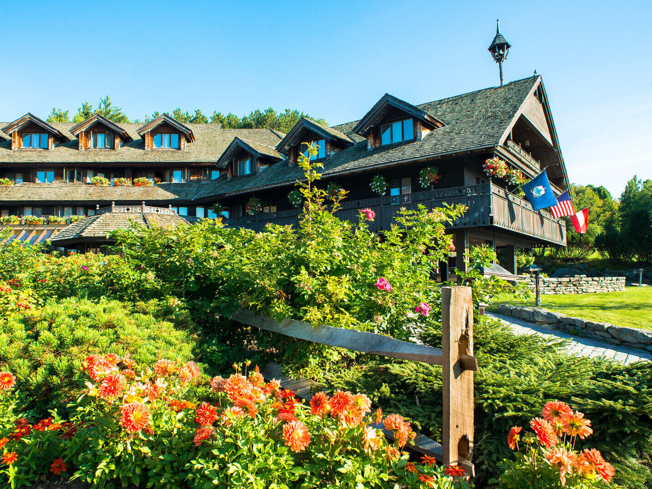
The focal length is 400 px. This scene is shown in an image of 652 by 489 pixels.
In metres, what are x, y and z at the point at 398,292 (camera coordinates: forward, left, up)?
(4.24, -0.76, -0.50)

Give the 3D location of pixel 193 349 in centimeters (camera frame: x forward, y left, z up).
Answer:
(423, 136, -109)

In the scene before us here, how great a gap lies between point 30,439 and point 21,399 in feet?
1.81

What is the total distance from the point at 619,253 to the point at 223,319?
40.0m

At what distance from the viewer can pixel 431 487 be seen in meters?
2.03

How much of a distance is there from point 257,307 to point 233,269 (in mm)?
802

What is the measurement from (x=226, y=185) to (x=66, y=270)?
18753mm

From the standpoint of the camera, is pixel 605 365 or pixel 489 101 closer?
pixel 605 365

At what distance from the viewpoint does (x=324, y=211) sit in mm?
4886

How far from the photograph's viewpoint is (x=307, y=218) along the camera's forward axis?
5088mm

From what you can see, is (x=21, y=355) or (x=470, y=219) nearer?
(x=21, y=355)

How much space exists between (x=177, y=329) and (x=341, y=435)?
2.82 metres

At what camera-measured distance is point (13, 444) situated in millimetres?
2658

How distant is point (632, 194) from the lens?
5769cm

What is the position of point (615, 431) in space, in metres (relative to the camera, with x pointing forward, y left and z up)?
(2.60, -1.90, -1.23)

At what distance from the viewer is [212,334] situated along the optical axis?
5132mm

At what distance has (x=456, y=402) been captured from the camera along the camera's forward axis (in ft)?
8.26

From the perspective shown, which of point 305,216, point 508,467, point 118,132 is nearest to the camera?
point 508,467

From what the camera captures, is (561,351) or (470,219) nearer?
(561,351)

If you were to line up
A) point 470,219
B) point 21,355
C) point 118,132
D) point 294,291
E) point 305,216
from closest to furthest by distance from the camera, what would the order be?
point 21,355 → point 294,291 → point 305,216 → point 470,219 → point 118,132

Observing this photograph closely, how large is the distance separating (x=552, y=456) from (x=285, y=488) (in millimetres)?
1269

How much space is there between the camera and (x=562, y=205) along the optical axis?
1740cm

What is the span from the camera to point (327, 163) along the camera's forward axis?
20.4 meters
